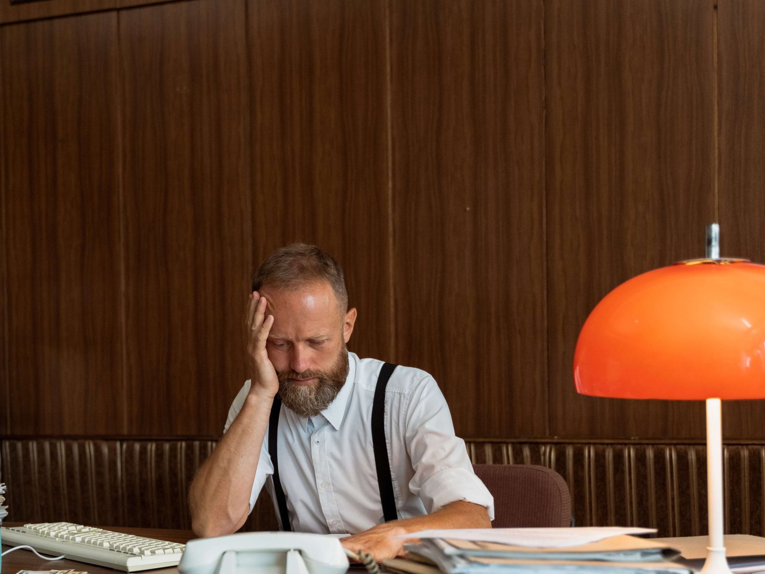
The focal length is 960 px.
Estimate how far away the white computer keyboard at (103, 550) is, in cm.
195.1
